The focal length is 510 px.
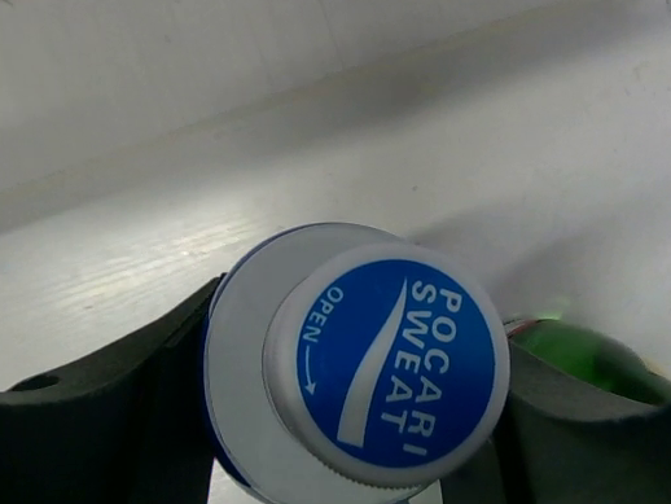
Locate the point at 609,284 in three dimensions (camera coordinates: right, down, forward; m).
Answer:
(0.170, 0.020, 0.308)

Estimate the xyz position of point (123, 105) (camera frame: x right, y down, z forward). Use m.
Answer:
(-0.097, -0.067, 0.232)

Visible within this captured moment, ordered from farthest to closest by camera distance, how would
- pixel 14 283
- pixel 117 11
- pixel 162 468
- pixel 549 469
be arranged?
1. pixel 14 283
2. pixel 117 11
3. pixel 162 468
4. pixel 549 469

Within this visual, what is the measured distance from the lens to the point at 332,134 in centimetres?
30.0

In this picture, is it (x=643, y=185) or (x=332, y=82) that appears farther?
(x=643, y=185)

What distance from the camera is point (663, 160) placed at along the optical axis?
0.31 meters

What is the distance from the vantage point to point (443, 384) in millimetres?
74

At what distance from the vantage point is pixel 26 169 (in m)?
0.23

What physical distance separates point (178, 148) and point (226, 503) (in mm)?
209

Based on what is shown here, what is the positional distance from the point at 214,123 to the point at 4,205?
0.483ft

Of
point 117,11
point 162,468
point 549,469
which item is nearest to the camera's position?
point 549,469

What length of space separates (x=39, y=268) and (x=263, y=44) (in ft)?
0.60

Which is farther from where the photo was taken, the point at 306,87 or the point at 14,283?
the point at 14,283

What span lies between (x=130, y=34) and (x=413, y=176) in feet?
0.55

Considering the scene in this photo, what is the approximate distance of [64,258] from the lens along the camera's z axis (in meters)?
0.29

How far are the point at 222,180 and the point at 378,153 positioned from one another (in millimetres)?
94

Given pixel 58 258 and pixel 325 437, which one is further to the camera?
pixel 58 258

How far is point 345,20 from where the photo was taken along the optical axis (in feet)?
0.77

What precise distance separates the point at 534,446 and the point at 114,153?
0.22 metres

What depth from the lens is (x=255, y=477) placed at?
0.308 feet

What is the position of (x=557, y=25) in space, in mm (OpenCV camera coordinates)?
(139, -141, 304)

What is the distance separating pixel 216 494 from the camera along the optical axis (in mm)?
300

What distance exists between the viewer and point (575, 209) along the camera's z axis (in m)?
0.31
